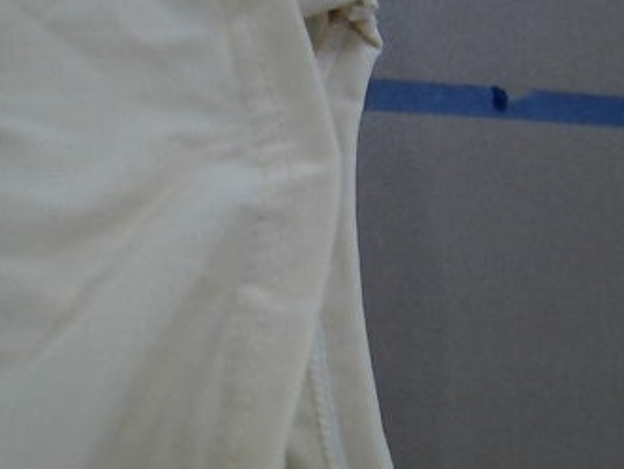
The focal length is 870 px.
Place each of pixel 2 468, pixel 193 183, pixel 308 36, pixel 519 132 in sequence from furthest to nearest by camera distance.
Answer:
pixel 519 132 → pixel 308 36 → pixel 193 183 → pixel 2 468

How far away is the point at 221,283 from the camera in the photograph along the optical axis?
0.194 meters

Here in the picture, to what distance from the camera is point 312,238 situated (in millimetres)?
203

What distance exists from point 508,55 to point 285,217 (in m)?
0.098

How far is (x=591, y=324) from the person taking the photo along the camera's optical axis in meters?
0.237

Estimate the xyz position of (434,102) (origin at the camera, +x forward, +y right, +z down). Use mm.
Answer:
(251, 34, -36)

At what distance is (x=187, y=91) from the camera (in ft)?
0.707

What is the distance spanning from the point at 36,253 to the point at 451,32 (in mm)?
138

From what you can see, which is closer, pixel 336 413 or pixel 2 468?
pixel 2 468

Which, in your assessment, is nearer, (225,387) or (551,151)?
(225,387)

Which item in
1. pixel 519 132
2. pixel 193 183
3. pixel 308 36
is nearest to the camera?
pixel 193 183

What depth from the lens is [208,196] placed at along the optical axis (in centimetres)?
20.0

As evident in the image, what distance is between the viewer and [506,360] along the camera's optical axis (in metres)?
0.228

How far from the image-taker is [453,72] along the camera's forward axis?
256mm

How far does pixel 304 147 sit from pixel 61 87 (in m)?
0.062

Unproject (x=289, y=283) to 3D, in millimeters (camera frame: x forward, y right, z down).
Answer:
(200, -5, 11)

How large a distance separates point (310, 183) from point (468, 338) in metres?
0.060

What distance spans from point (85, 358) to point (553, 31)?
170 millimetres

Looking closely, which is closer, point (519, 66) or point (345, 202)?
point (345, 202)

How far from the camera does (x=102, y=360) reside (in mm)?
182

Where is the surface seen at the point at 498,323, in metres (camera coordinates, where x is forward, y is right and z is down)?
(0.231, 0.048, 0.023)

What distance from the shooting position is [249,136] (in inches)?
8.26
